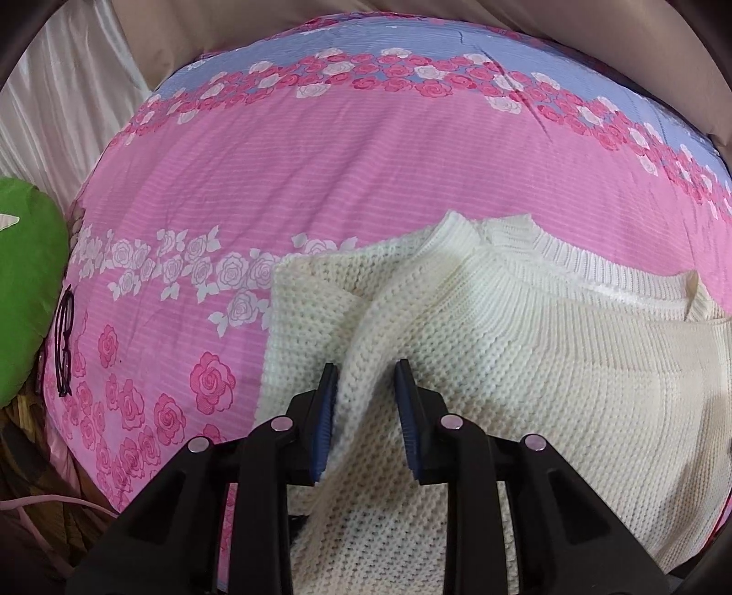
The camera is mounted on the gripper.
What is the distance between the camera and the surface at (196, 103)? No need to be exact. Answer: approximately 27 cm
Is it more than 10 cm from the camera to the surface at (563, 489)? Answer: nope
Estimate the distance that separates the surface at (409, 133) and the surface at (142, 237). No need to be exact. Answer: approximately 25 cm
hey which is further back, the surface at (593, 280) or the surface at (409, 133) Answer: the surface at (409, 133)
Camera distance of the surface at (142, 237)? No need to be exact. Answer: approximately 19 cm
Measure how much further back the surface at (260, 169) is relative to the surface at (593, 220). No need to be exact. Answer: approximately 4 cm
